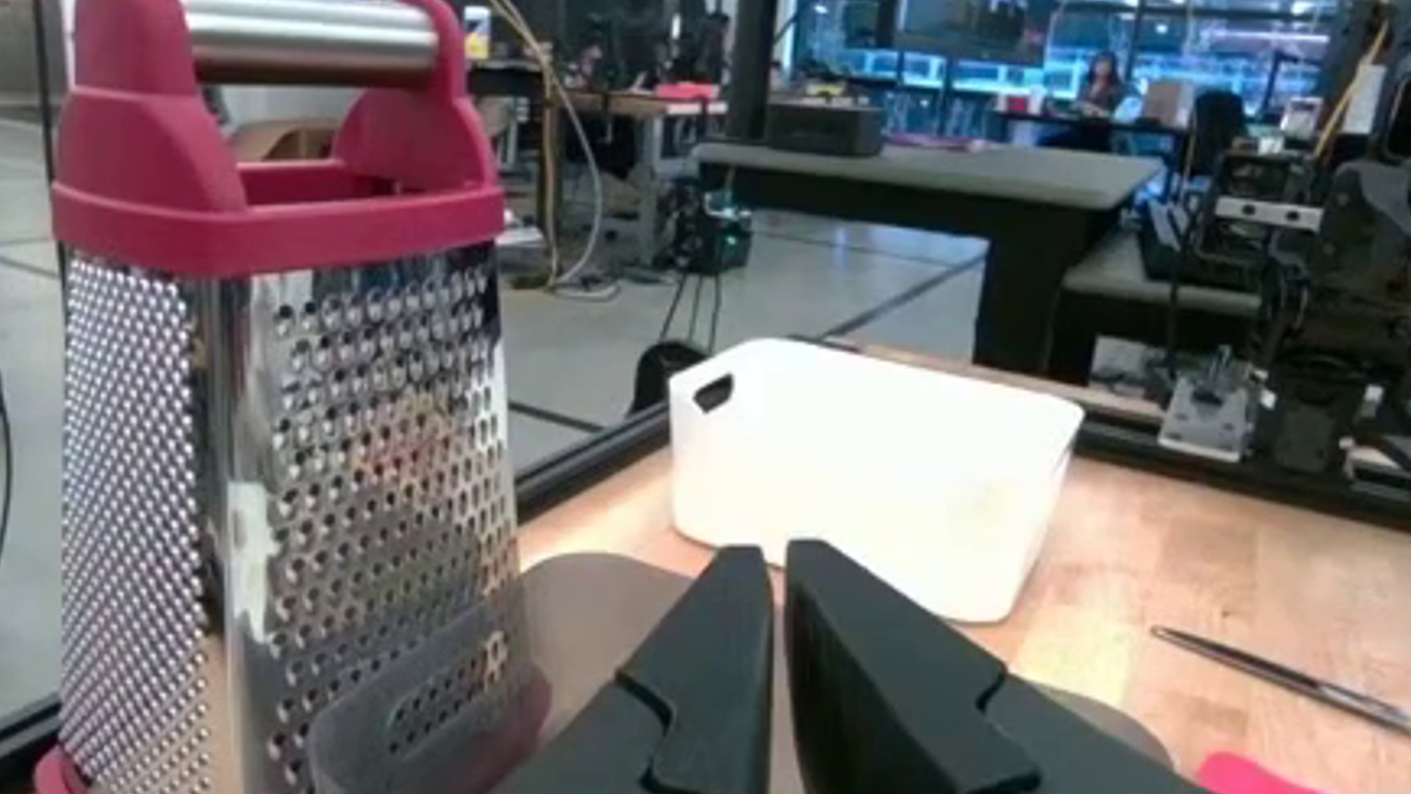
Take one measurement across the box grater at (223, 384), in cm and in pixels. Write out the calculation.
True span: about 12.0 cm
Edge pixels: (67, 386), (503, 383)
Apparent span = sqrt((503 - 67)^2 + (386 - 383)^2) = 436 px
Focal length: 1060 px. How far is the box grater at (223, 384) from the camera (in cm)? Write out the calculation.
Distance from the camera = focal length * true span / apparent span = 1060 * 12.0 / 436 = 29.2 cm
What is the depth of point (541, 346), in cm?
382.9
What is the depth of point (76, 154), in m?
0.246
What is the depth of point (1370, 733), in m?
0.420
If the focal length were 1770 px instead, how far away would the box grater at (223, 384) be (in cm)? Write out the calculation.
Distance from the camera = focal length * true span / apparent span = 1770 * 12.0 / 436 = 48.7 cm
